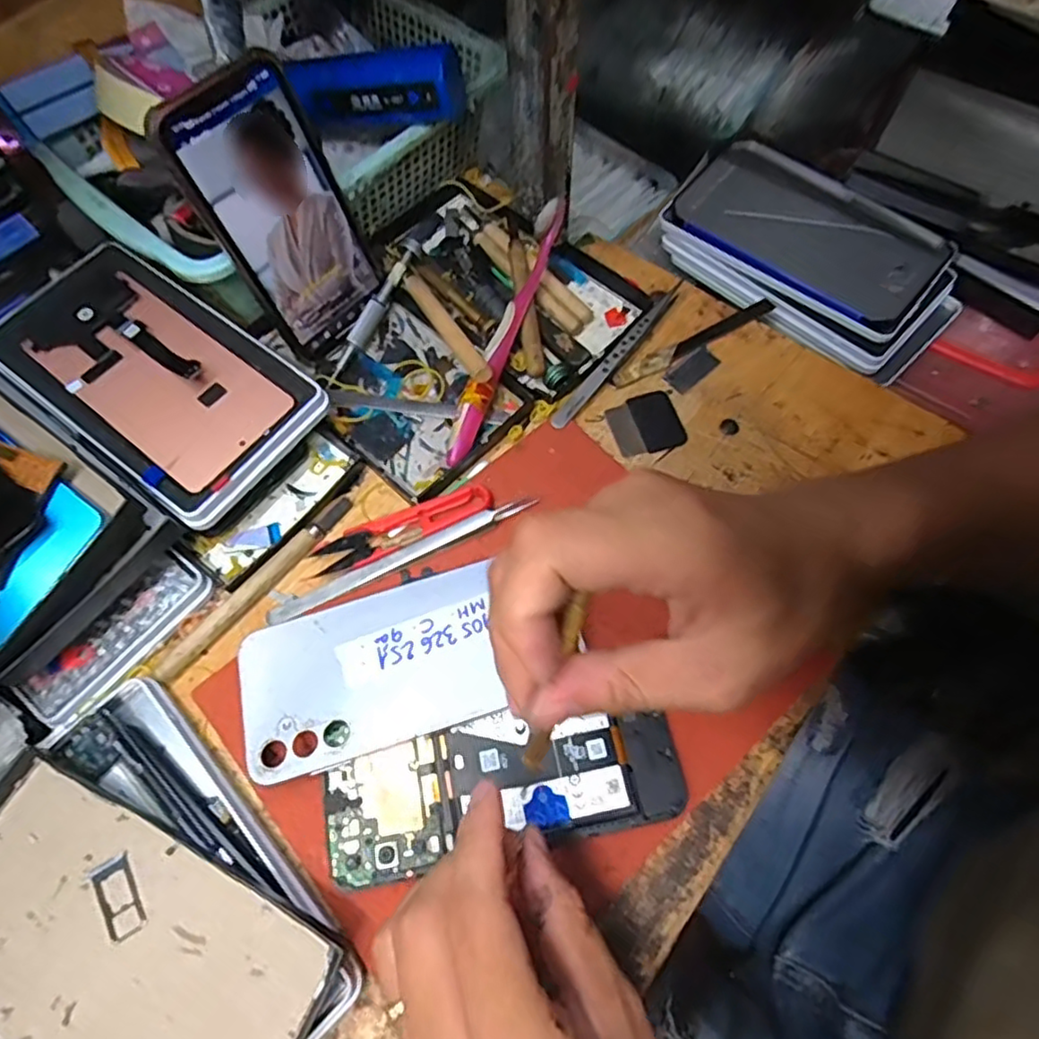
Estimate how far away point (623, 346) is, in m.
0.406
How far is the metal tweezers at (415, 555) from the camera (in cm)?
34.8
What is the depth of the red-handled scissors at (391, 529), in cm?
35.3
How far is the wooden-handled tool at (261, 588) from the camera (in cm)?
34.6
